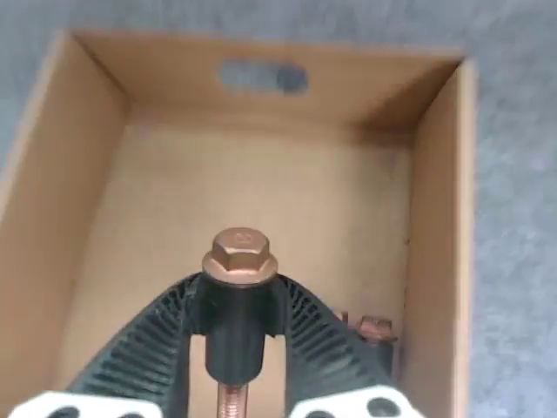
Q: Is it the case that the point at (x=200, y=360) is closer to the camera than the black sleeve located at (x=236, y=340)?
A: no
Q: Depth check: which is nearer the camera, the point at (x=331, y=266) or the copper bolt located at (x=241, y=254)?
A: The copper bolt located at (x=241, y=254), by the look of it.
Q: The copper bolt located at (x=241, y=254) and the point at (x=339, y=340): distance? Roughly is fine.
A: About 3 cm.
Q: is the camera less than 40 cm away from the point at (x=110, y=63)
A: yes
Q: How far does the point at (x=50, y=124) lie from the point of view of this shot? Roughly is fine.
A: About 18 cm from the camera.
